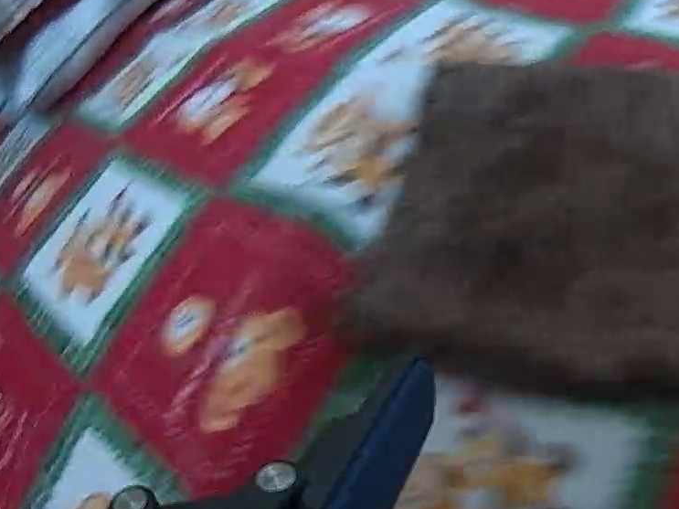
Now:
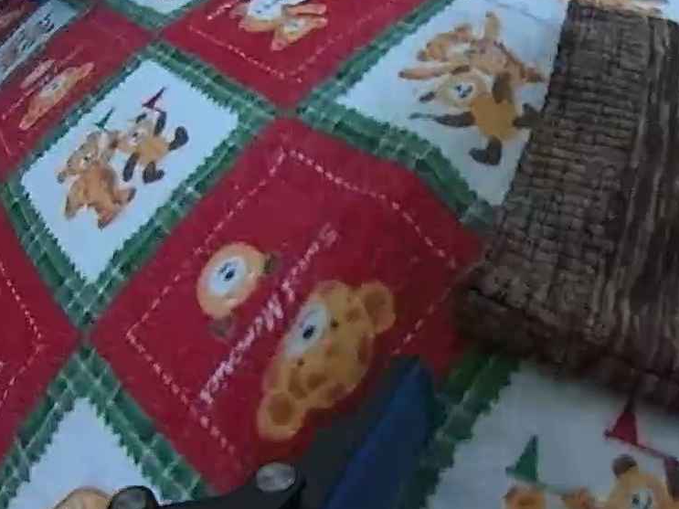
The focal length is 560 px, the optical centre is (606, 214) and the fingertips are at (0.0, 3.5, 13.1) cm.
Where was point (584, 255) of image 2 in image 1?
[433, 270]
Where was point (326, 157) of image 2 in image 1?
[249, 223]
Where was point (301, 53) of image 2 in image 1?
[227, 142]
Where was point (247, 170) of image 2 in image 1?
[192, 242]
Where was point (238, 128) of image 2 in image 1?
[184, 211]
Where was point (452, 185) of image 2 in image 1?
[341, 230]
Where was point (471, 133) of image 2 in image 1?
[356, 186]
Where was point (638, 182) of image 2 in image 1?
[477, 207]
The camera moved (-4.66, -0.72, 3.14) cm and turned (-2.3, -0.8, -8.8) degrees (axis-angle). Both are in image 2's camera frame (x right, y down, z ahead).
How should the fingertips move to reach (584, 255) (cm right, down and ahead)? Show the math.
In image 1: (433, 270)
Lens distortion: small
With the camera's turn undone = (433, 270) rotated by (2.3, 0.8, 8.8) degrees = (437, 221)
Parallax in x = 437 - 584 = -147 px
Pixels from centre = 437 - 606 = -169 px
Depth = (focal length * move right - pixels from centre * move ahead) / parallax = (560 * (-4.66) - (-169) * 3.14) / (-147) = (-2609.6 - (-530.66)) / (-147) = -2078.94 / (-147) = 14.1 cm
Right of the camera = (x - centre x) * depth / focal length = (584 - 606) * 14.1 / 560 = -0.6 cm
Down from the camera = (y - centre y) * depth / focal length = (255 - 214) * 14.1 / 560 = 1.0 cm
Offset = (right, down, depth) - fingertips = (-0.6, 1.0, 14.1) - (0.0, 3.5, 13.1) = (-0.6, -2.5, 1.0) cm
Is that point where the fingertips would close? no
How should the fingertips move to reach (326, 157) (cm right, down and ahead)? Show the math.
In image 1: (249, 223)
Lens distortion: too large to triangulate
Estimated depth: about 14.3 cm
Right of the camera: about -7.9 cm
Down from the camera: about -1.6 cm
Offset = (right, down, depth) - fingertips = (-7.9, -1.6, 14.3) - (0.0, 3.5, 13.1) = (-7.9, -5.1, 1.2) cm
Is that point where the fingertips would close? no
